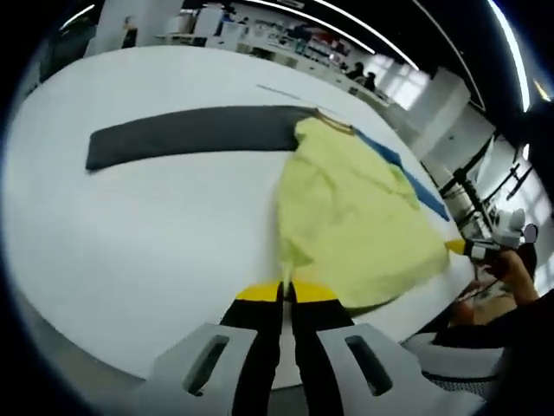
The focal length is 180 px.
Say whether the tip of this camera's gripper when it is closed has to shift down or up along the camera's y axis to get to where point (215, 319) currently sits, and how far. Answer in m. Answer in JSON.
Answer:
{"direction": "down", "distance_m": 0.034}

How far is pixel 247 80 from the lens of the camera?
425 millimetres

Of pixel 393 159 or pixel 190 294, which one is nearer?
pixel 190 294

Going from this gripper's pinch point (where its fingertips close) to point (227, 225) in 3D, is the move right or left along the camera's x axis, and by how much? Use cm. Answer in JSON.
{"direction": "left", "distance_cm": 4.8}

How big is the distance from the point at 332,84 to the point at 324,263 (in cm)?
252.9

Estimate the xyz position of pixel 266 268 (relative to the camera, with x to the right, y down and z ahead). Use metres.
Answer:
(-0.016, 0.054, 0.148)

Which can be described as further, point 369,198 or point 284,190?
point 369,198

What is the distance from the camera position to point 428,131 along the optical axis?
9.489ft

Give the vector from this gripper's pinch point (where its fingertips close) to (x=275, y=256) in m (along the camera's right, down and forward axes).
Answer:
(-0.005, -0.005, 0.033)

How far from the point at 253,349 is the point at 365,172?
1.030ft

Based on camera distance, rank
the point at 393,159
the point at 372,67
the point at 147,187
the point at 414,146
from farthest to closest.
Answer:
the point at 372,67 → the point at 414,146 → the point at 393,159 → the point at 147,187

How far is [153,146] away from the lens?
173 millimetres

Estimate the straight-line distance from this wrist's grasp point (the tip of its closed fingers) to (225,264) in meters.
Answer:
0.047

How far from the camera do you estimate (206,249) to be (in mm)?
138

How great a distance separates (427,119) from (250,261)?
4603 millimetres

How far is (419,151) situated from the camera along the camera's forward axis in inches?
129.85

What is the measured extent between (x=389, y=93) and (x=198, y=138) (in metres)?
5.778

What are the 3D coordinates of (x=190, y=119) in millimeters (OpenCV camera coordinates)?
(-140, -126, 226)

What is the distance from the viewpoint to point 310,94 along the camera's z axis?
21.49 inches

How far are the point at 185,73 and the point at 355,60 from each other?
20.415 ft

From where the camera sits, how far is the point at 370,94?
7.780 feet

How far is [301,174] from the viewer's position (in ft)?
0.736

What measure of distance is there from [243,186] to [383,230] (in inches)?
7.39

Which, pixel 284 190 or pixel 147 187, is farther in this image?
pixel 284 190

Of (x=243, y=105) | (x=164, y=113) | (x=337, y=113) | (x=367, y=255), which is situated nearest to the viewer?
(x=367, y=255)

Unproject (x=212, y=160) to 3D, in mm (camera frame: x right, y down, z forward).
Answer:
(-83, -50, 196)

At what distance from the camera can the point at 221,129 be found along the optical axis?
23.6cm
